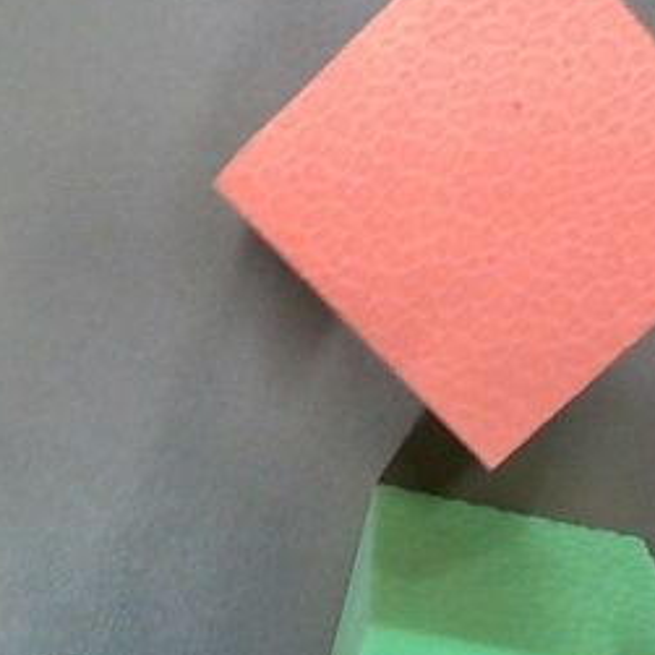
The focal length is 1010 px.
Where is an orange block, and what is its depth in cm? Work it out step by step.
Location: (502, 181)
Opposite edges: (349, 323), (653, 41)
Span in pixels = sqrt((653 - 349)^2 + (323 - 41)^2) = 415 px
Actual span ≈ 5.7 cm
Distance = focal length * actual span / span in pixels = 1010 * 5.7 / 415 = 13.9 cm
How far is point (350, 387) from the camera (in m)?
0.210
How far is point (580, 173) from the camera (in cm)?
14.0
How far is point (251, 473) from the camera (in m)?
0.213
